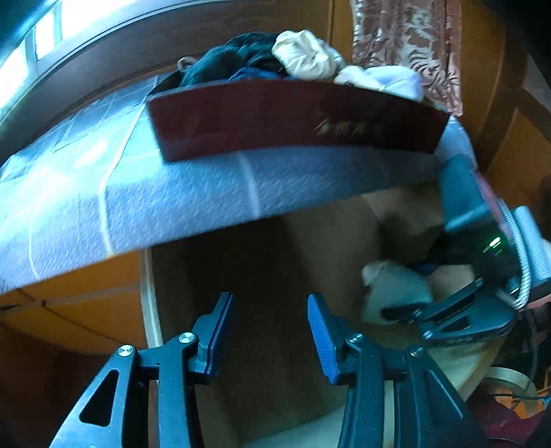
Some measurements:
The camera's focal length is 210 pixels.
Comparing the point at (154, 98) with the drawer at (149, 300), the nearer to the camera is the point at (154, 98).
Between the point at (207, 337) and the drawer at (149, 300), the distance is 9.8 cm.
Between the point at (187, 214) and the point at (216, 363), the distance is 9.8 cm.
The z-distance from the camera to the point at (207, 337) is 7.5 cm.
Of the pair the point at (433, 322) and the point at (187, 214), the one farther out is the point at (433, 322).
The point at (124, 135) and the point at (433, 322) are 42.8 cm apart.
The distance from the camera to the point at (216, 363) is 7.0 cm.
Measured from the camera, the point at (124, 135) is 19.9 cm away.
